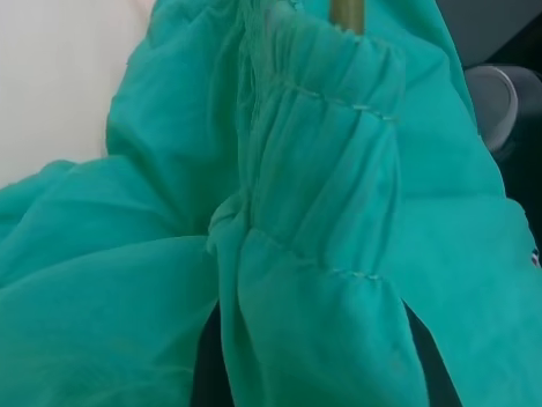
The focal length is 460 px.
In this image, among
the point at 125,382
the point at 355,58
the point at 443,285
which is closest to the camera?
the point at 355,58

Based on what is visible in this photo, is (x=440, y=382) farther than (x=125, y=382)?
No

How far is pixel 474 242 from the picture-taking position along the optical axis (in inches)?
5.27

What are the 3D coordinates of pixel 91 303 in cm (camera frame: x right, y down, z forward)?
(-4.4, 2.5, 11.2)

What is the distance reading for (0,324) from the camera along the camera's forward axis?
0.116 meters

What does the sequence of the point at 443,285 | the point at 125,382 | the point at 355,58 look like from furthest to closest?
the point at 443,285, the point at 125,382, the point at 355,58

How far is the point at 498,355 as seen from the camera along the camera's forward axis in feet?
0.395

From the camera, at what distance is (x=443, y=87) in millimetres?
153

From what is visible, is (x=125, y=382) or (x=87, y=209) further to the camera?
(x=87, y=209)

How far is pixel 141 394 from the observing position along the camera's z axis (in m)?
0.089

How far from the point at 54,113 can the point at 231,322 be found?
20.3 centimetres

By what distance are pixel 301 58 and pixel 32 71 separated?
222 mm

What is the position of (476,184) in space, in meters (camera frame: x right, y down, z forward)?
(0.063, -0.006, 0.141)

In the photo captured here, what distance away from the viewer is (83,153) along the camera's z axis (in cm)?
21.9

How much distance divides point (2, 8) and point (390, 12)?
0.213 metres

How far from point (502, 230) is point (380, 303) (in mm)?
97

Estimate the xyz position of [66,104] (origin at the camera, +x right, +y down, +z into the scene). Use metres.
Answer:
(-0.105, -0.051, 0.229)

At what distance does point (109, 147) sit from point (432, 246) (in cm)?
12.5

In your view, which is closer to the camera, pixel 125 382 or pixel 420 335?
pixel 420 335

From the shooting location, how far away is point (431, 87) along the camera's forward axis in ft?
0.501

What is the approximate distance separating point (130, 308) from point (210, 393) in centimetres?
5.3

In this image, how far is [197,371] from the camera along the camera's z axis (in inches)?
2.44

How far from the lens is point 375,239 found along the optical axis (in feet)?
0.193
